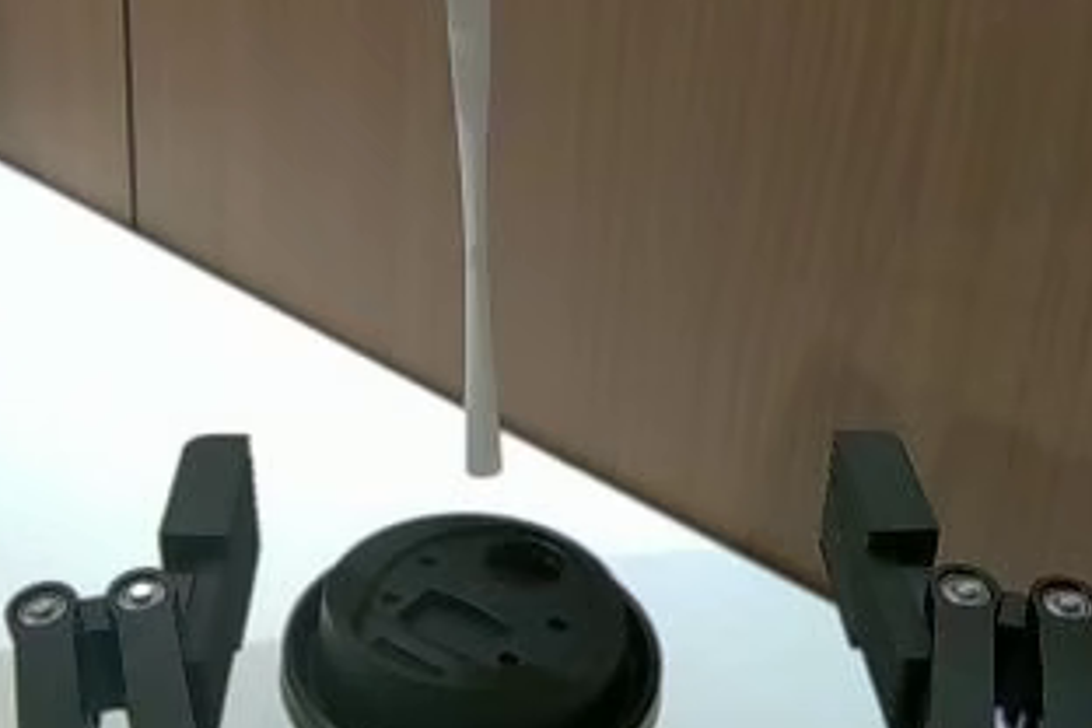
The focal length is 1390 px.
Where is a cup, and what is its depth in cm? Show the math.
Location: (474, 652)
Opposite edges: (284, 659), (650, 622)
Size in pixels = √((650 - 284)² + (659 - 622)²) = 368 px
Actual size ≈ 8.8 cm
Depth = focal length × actual size / size in pixels = 1390 × 8.8 / 368 = 33.2 cm
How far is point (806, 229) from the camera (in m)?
0.474
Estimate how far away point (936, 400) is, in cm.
45.5
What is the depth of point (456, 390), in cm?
62.7
